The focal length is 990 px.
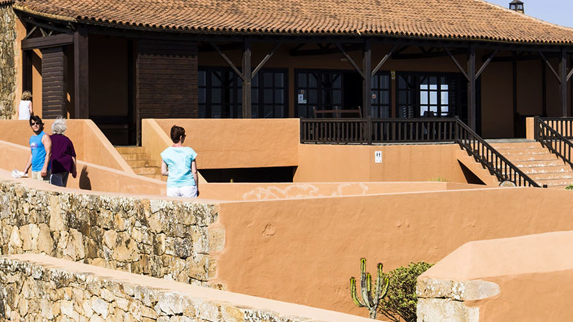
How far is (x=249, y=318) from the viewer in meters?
7.29

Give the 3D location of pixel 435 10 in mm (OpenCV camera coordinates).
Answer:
(4145, -4194, 27376)

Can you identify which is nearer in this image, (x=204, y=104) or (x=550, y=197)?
(x=550, y=197)

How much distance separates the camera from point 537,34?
85.6ft

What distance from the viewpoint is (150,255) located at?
10.3 m

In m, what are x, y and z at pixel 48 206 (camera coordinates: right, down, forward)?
(-2.74, 0.52, 11.63)

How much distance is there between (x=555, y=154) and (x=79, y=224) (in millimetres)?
15343

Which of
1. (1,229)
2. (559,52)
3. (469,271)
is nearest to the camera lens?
(469,271)

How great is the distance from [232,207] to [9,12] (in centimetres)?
1504

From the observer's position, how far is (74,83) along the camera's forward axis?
2078 cm

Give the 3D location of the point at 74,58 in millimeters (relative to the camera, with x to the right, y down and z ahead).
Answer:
(-4460, -2159, 20971)

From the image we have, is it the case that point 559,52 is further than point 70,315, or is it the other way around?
point 559,52

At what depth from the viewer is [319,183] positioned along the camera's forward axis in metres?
14.8

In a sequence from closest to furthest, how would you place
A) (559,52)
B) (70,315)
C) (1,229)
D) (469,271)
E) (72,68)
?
(469,271)
(70,315)
(1,229)
(72,68)
(559,52)

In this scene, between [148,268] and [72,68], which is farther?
[72,68]

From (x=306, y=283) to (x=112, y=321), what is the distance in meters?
2.43

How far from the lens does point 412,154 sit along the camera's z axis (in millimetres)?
21745

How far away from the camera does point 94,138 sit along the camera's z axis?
18.8 metres

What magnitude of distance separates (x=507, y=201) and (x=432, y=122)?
33.6 ft

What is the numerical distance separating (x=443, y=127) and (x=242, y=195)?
10.9 meters

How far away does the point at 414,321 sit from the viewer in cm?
1070

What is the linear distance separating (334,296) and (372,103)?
675 inches

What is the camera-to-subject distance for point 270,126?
70.1ft
